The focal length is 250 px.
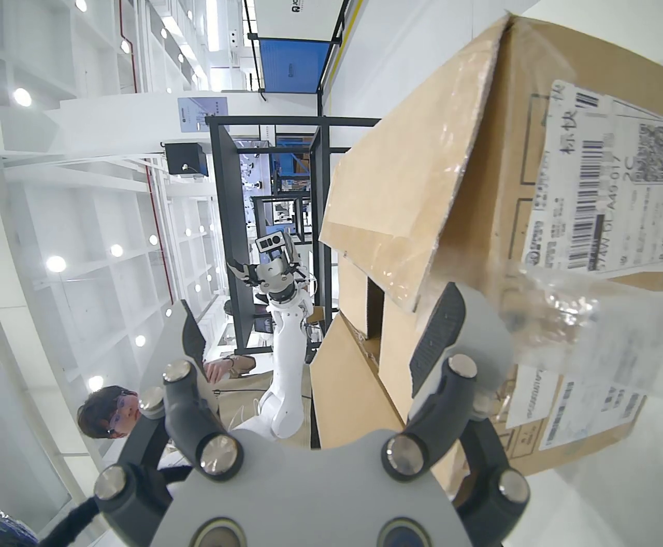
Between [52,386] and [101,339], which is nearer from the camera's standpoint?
[52,386]

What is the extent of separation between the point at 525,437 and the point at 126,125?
14.376 ft

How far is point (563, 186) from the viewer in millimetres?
93

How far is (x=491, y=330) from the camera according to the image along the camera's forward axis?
0.265 ft

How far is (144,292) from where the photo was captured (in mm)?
4382

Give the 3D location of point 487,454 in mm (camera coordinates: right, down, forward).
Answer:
(46, 52, 69)

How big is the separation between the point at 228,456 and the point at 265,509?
0.043ft

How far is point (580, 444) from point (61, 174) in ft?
15.676

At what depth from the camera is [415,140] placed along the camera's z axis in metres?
0.137

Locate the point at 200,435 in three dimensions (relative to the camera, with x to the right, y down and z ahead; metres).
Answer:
(-0.032, 0.041, 0.063)

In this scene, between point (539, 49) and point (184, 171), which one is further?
point (184, 171)

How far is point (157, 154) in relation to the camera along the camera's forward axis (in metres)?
3.257

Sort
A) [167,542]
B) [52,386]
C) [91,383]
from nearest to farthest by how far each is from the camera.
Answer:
[167,542], [52,386], [91,383]

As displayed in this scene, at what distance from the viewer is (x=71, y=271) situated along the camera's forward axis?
123.45 inches

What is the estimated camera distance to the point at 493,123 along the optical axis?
0.298 feet

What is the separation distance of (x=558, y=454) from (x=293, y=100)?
176.77 inches

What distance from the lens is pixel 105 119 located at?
2.910 metres
